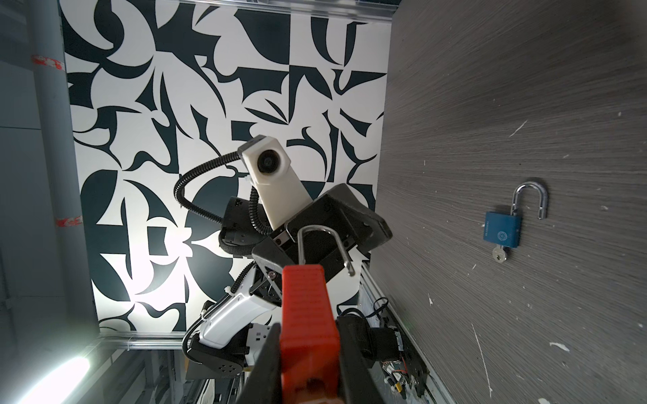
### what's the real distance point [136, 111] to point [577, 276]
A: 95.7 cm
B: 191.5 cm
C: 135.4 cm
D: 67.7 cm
A: 95.7 cm

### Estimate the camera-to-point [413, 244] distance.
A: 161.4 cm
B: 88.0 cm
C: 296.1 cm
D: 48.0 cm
D: 48.0 cm

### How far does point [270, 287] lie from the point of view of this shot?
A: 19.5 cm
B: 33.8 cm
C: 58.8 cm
B: 33.8 cm

